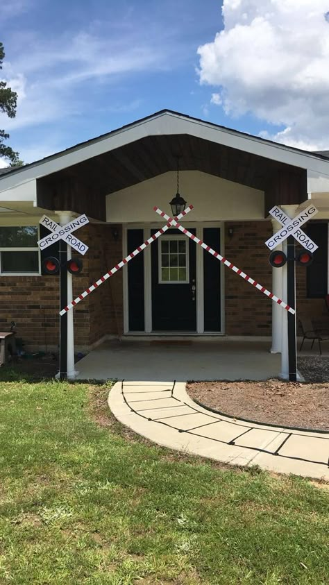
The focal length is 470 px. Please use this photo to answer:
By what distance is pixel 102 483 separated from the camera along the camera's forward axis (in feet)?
11.0

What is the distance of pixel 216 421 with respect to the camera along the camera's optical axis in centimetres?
459

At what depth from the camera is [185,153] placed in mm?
6570

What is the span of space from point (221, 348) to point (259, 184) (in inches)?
115

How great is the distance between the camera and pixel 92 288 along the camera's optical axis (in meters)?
6.36

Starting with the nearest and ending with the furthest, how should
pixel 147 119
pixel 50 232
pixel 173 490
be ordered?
pixel 173 490 < pixel 147 119 < pixel 50 232

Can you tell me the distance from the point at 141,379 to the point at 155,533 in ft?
11.7

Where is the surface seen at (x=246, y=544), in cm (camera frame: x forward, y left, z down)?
(262, -46, 141)

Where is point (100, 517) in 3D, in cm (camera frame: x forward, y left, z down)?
(292, 40, 141)

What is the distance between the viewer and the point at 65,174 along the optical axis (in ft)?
20.0

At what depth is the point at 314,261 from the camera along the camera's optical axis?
354 inches

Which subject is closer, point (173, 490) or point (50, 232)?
point (173, 490)

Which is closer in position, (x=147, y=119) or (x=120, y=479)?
(x=120, y=479)

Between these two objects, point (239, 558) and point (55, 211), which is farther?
point (55, 211)

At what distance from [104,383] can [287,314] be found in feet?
8.40

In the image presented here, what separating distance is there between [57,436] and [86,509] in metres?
1.31

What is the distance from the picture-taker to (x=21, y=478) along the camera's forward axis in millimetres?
3449

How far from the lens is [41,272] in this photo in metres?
8.45

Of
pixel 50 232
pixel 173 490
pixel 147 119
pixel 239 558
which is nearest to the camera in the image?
pixel 239 558

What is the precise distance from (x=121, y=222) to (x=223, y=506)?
571 cm

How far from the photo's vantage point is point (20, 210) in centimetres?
716

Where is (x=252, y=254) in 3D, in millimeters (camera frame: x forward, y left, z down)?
(9016, -1708, -737)

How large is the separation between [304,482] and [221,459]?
2.26 feet
